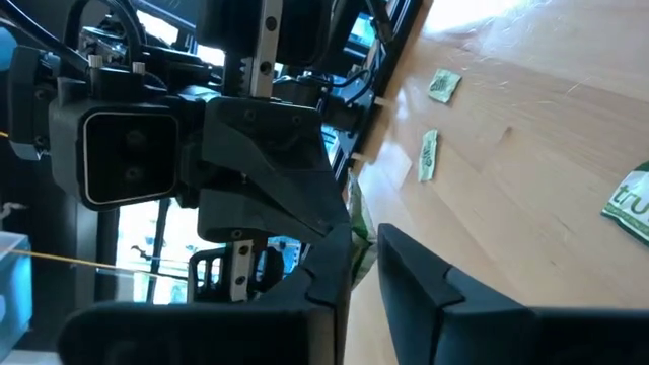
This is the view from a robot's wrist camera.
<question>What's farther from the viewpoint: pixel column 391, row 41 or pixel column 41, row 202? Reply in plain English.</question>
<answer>When pixel column 391, row 41 and pixel column 41, row 202 are compared by camera distance, the farther is pixel column 41, row 202.</answer>
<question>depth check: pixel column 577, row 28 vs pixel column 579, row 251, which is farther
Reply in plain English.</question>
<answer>Between pixel column 577, row 28 and pixel column 579, row 251, the one lying at greater depth is pixel column 577, row 28.</answer>
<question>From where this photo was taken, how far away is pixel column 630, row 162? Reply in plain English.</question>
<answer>The distance from the camera to pixel column 630, row 162 is 18.5 centimeters.</answer>
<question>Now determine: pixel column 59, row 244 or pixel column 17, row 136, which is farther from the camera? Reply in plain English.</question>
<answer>Looking at pixel column 59, row 244 and pixel column 17, row 136, the one further back is pixel column 59, row 244.</answer>
